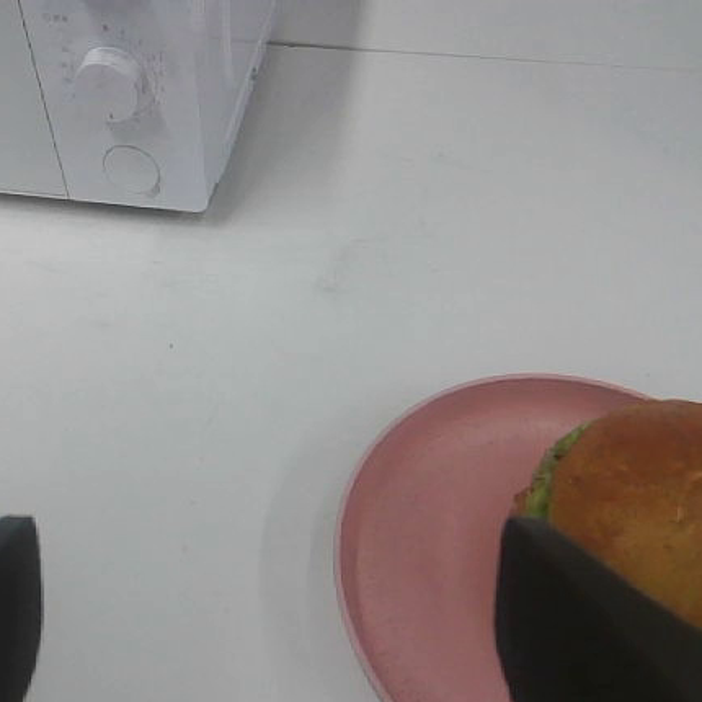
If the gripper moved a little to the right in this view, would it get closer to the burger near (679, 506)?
yes
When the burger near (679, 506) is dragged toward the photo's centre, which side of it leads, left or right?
left
